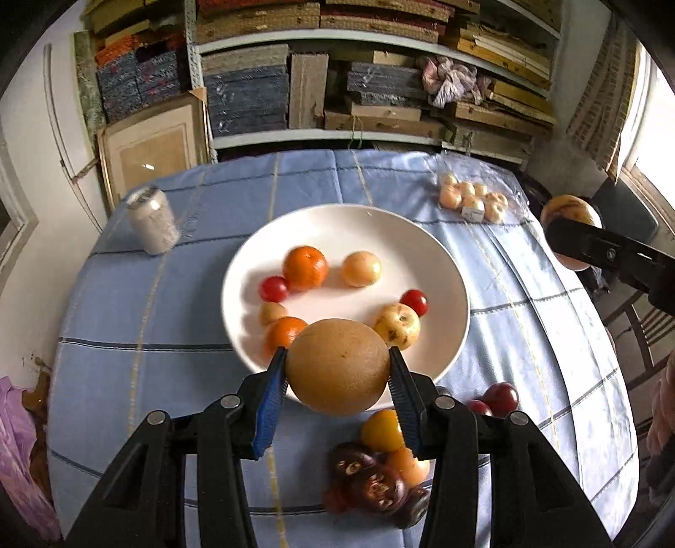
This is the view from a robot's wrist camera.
Is the tin can at (148, 210) farther from the camera than the round tan fruit at (338, 360), or is it the other way around? The tin can.
Is the white dish at (416, 261) farther from the camera than the small red tomato at (416, 299), or is it the other way around? The white dish.
From this photo, how wide is the round tan fruit at (338, 360)? My estimate is 0.043 m.
How far would I have to move to get from the white dish at (416, 261) to the round tan fruit at (338, 360) in a straight line? Somewhere around 0.240 m.
What is the Euclidean distance between the tin can at (148, 210) and the small red tomato at (416, 299)? Around 0.339 m, point to point.
